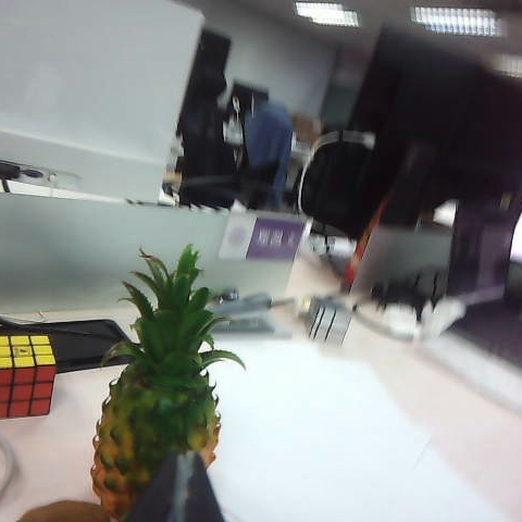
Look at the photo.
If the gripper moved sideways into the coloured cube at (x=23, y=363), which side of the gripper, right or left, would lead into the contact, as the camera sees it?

left

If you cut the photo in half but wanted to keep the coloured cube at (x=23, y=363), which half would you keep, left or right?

left

